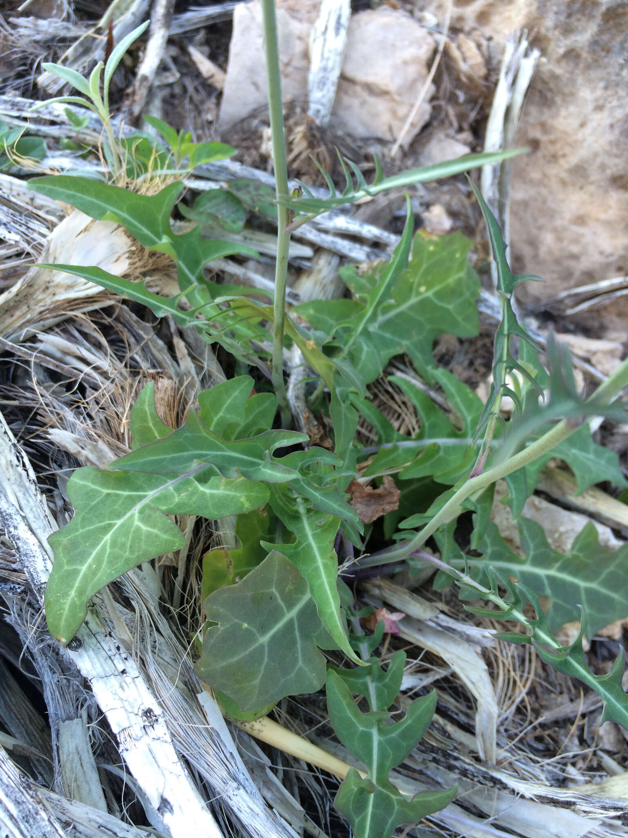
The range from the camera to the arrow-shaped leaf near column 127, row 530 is 10.1 inches.
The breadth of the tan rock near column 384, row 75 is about 2.0 inches.
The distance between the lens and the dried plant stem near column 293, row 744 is 11.0 inches.
